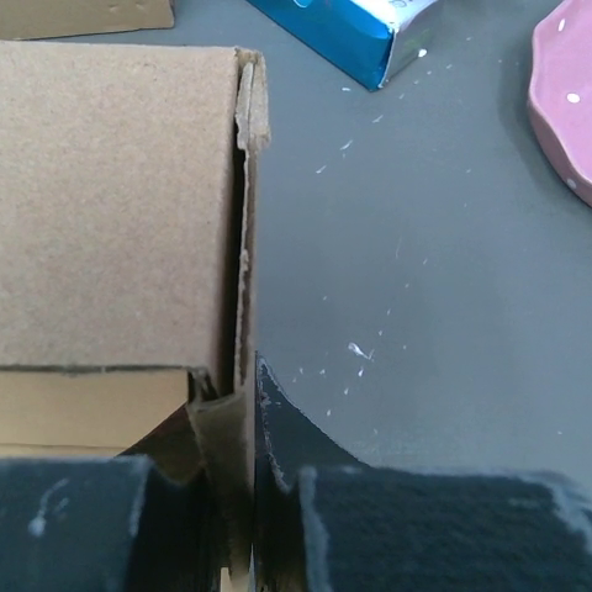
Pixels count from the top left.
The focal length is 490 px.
Query: Measuring x from the photo's centre, increasing to the left, is the paper box @ (61,190)'s horizontal error negative or positive?
Result: positive
Query: Is the pink plate @ (590,95) most distant from the right or left edge of the photo?
Result: left
Query: For the paper box @ (61,190) to come early in a sideways sweep across the picture, which side should the sweep start on, right or left?
Result: left
